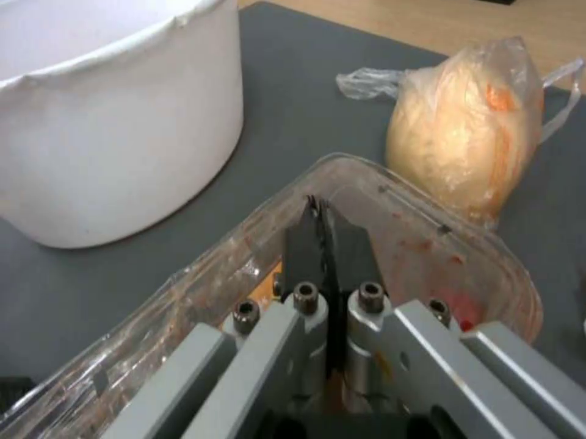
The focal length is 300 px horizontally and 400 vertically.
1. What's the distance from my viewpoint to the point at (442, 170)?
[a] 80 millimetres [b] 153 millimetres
b
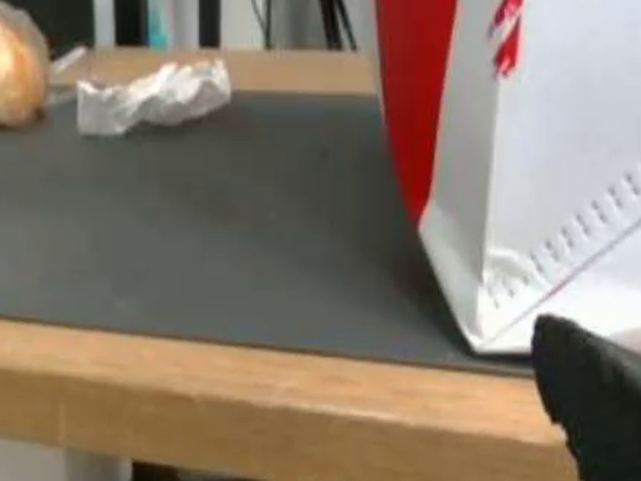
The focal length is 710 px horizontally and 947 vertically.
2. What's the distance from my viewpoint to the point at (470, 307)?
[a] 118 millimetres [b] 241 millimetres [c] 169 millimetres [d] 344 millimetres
b
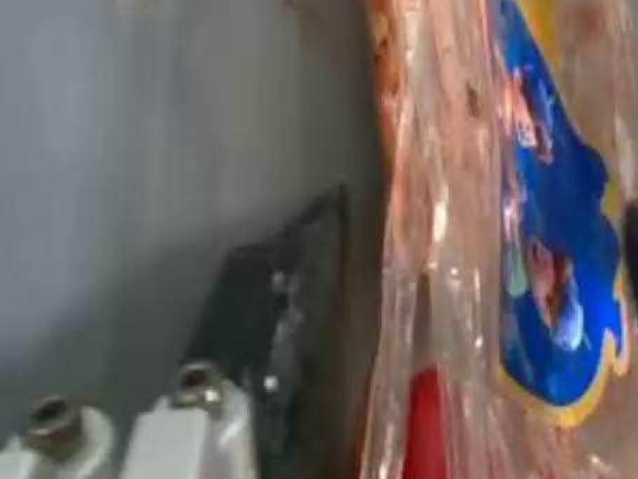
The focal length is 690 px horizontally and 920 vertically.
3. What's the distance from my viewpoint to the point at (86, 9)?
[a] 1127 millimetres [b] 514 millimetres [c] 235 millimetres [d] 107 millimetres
d
